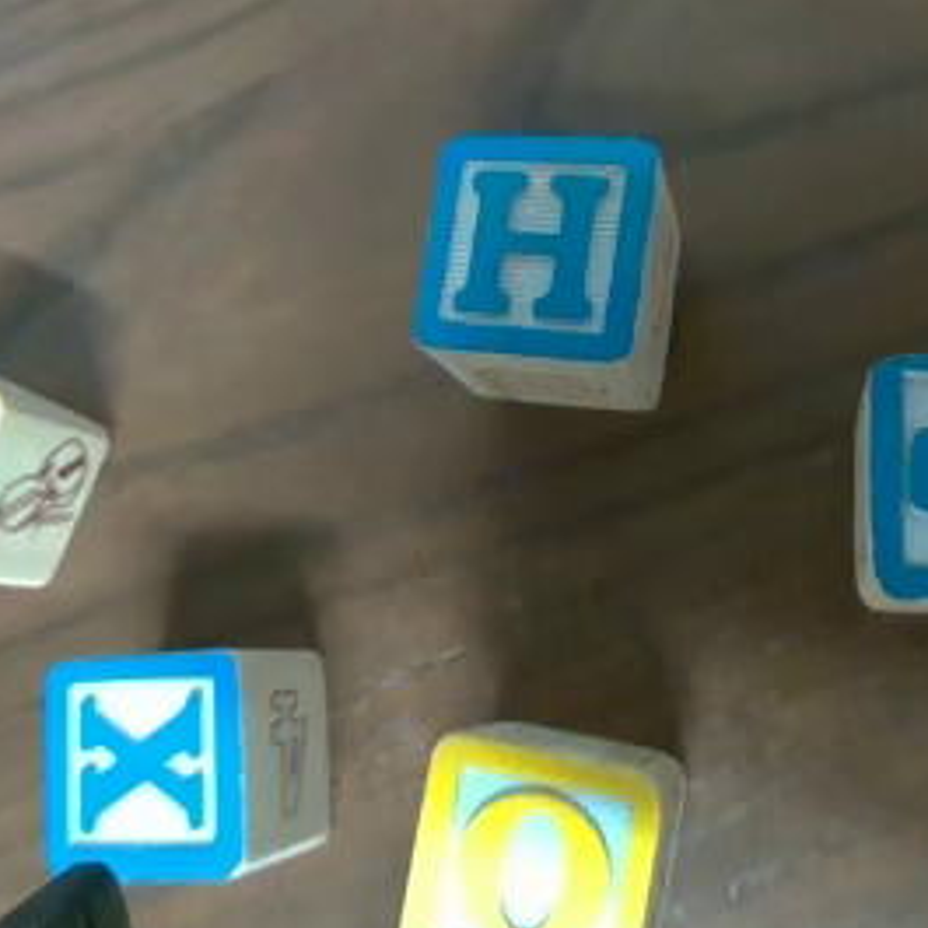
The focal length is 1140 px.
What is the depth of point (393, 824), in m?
0.180
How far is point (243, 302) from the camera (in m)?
0.199
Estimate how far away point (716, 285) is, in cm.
18.0
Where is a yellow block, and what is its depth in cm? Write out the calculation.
Pixel: (548, 803)
Edge pixels: (419, 843), (656, 890)
Span in pixels = √((656 - 419)² + (890 - 843)²) = 242 px
True span ≈ 3.1 cm
Distance = focal length · true span / span in pixels = 1140 · 3.1 / 242 = 14.6 cm
